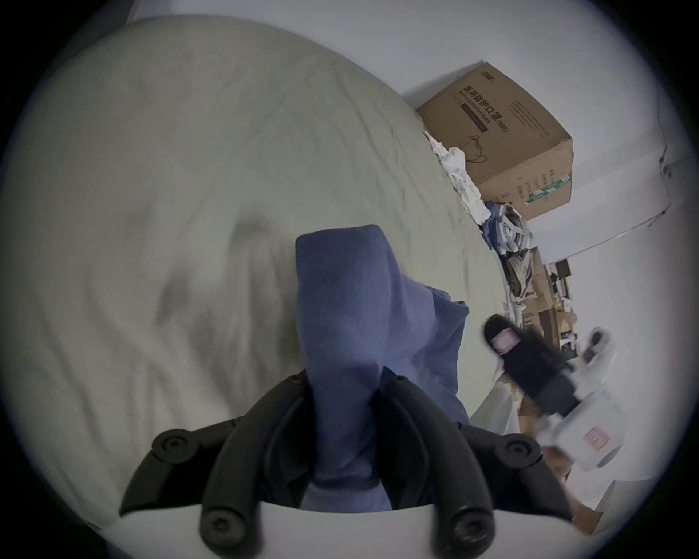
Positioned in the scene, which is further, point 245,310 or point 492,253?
point 492,253

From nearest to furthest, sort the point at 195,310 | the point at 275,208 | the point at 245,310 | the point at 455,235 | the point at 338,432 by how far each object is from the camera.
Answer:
the point at 338,432, the point at 195,310, the point at 245,310, the point at 275,208, the point at 455,235

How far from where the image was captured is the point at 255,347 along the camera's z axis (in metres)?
0.121

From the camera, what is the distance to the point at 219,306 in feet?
0.373

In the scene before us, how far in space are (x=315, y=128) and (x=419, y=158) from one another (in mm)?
310

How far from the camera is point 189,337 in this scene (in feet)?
0.319

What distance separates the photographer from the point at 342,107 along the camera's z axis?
28.6 cm

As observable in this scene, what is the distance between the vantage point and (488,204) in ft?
1.958

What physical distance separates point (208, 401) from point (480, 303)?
479 millimetres

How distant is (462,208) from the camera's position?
1.727ft

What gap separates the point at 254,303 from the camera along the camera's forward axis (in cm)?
12.8

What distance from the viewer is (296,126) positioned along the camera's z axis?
0.201 m

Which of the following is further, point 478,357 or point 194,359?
point 478,357

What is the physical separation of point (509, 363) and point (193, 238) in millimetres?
277

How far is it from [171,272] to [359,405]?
0.435 ft

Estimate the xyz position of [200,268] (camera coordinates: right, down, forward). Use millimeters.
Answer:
(-97, -8, 111)

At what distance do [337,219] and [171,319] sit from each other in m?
0.163

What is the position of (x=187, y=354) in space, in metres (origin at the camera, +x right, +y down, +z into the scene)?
(-0.096, 0.044, 0.093)

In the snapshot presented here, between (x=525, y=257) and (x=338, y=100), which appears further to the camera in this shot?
(x=525, y=257)

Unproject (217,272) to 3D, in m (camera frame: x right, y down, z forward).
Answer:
(-0.087, -0.005, 0.118)

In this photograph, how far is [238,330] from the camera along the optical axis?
117 millimetres

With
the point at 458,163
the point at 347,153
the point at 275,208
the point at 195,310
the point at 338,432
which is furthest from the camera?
the point at 458,163

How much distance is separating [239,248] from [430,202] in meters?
0.354
